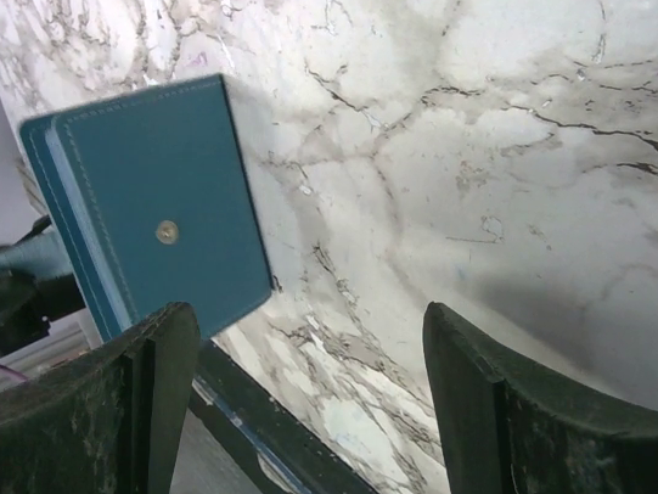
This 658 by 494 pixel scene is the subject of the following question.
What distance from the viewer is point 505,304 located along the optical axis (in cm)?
14.9

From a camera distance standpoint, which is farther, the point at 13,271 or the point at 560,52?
the point at 13,271

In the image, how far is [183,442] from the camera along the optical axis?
568mm

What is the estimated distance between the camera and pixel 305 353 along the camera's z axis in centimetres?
25.8

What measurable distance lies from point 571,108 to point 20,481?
0.118 meters

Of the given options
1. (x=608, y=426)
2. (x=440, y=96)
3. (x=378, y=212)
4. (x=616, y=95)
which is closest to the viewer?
(x=608, y=426)

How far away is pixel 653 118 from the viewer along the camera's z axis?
0.333 feet

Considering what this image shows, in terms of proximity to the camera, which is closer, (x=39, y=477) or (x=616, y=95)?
(x=39, y=477)

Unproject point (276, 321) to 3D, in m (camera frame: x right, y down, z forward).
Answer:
(-0.027, 0.038, 0.271)

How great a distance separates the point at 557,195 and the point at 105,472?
11.0 cm

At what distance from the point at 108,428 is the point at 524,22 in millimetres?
116

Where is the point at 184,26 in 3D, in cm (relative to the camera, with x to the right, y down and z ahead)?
(-6.3, -9.6, 22.7)

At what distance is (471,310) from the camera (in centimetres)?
16.0

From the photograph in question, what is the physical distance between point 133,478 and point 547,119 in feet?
0.377

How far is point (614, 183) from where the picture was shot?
0.368 ft

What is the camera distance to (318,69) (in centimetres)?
17.1

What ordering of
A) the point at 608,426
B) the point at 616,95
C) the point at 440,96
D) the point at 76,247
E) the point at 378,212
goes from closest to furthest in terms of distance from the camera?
1. the point at 608,426
2. the point at 616,95
3. the point at 440,96
4. the point at 378,212
5. the point at 76,247

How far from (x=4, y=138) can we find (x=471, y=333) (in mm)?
768

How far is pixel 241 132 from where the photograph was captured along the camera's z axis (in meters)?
0.224

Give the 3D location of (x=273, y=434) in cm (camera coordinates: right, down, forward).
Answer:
(-3.7, 12.4, 34.9)

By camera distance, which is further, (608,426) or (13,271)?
(13,271)

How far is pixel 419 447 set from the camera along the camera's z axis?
0.213m

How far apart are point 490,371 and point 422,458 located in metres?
0.137
